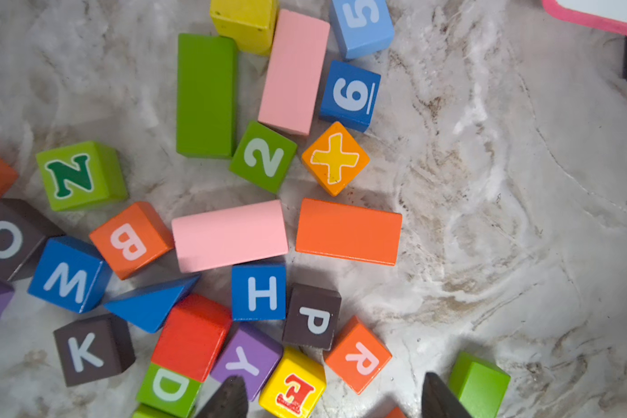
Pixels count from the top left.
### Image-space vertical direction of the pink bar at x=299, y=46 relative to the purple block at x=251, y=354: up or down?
up

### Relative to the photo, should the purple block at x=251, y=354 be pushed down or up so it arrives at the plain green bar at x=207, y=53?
up

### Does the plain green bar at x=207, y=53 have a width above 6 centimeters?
no

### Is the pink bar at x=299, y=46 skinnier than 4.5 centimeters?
yes

